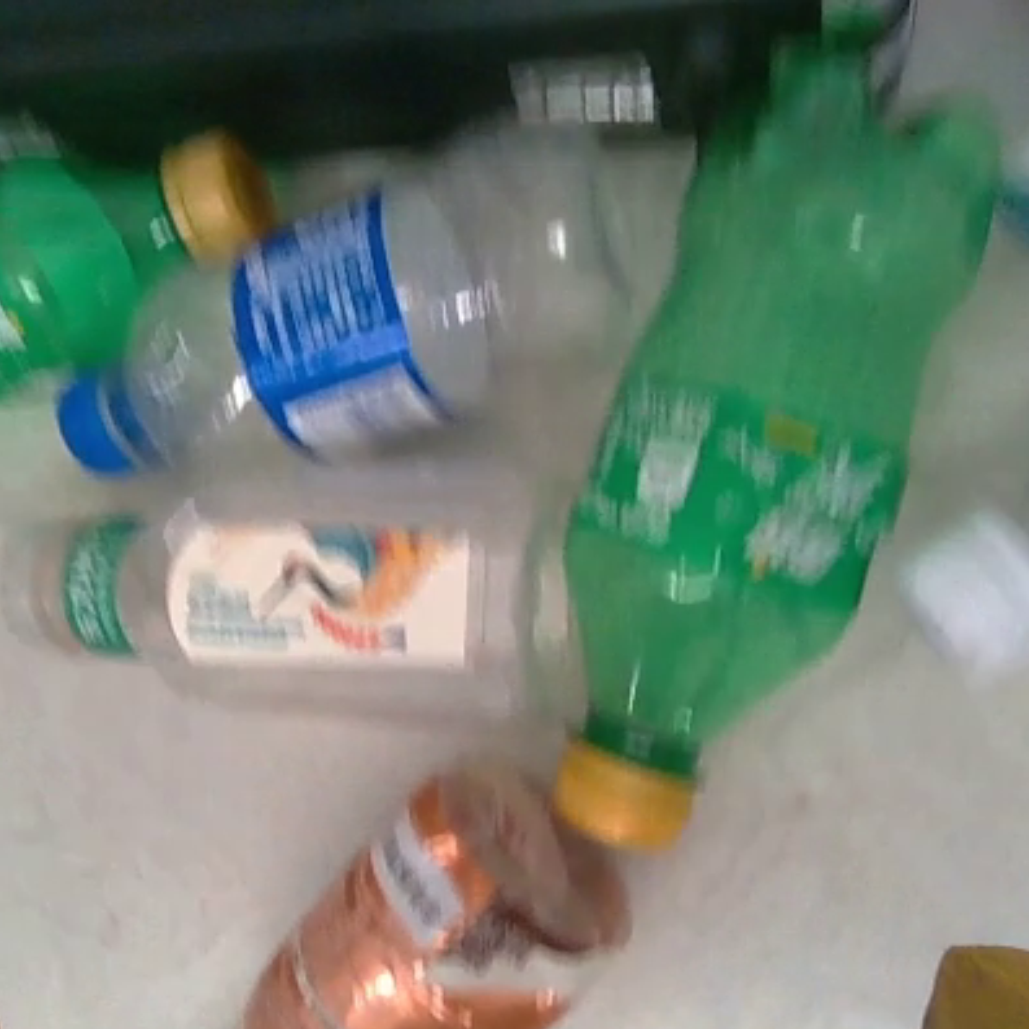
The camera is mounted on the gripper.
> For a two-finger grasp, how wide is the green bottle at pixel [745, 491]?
Something like 5.9 cm.
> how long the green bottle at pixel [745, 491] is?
I'd say 15.4 cm.
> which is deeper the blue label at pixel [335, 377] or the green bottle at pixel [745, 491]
The blue label sits farther back.
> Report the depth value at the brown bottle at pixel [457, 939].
Estimated at 20.5 cm.
